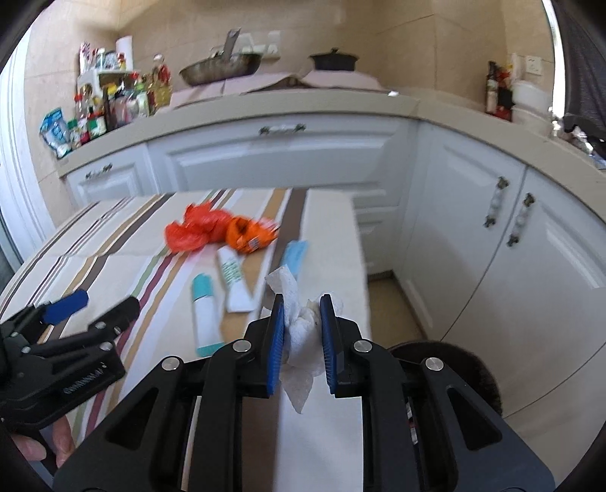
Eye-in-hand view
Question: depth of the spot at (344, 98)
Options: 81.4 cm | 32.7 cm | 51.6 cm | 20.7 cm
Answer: 51.6 cm

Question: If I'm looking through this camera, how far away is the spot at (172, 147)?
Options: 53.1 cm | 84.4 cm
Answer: 53.1 cm

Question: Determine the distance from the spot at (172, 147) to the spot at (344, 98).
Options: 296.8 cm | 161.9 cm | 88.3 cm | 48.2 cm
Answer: 48.2 cm

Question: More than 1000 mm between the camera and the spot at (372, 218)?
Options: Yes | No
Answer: No

